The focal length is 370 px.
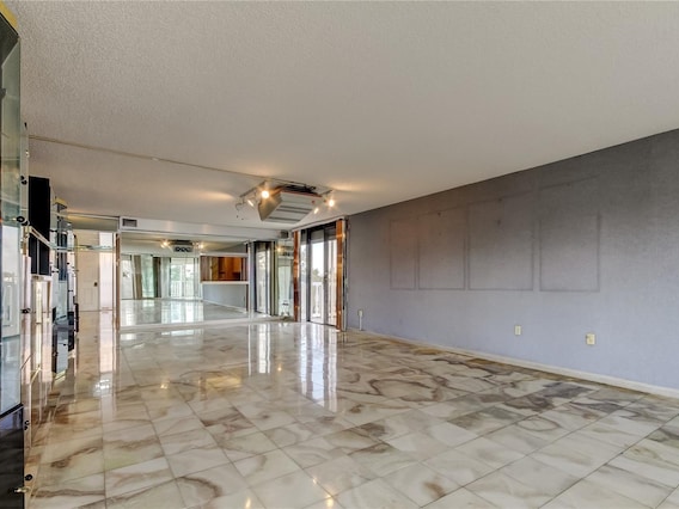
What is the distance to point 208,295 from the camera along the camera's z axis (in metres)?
17.4

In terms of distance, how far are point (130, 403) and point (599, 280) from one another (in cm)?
533

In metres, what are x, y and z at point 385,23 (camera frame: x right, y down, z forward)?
(0.27, -1.35, 2.13)

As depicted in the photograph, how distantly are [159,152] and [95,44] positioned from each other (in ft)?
6.90

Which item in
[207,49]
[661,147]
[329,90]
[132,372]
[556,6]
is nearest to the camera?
[556,6]

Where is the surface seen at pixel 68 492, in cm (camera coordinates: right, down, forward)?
(-158, 140, 221)

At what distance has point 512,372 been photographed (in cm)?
473

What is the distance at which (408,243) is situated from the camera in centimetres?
706

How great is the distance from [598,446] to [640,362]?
1870mm

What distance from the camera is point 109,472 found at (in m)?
2.44

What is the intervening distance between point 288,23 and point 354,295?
267 inches

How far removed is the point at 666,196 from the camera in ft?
12.3

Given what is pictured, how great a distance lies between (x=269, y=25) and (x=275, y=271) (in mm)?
9976

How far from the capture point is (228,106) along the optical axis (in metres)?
3.22

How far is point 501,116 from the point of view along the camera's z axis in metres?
3.36

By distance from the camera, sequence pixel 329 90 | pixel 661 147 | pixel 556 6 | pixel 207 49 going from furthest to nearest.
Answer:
pixel 661 147 > pixel 329 90 > pixel 207 49 > pixel 556 6

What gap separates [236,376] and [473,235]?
403 centimetres

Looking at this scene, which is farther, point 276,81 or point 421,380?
point 421,380

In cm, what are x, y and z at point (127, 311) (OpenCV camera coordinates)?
(-732, 197, 1300)

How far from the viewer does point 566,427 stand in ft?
9.88

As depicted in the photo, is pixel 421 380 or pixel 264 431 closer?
pixel 264 431

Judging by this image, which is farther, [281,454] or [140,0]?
[281,454]

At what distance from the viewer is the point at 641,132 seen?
3.74 m
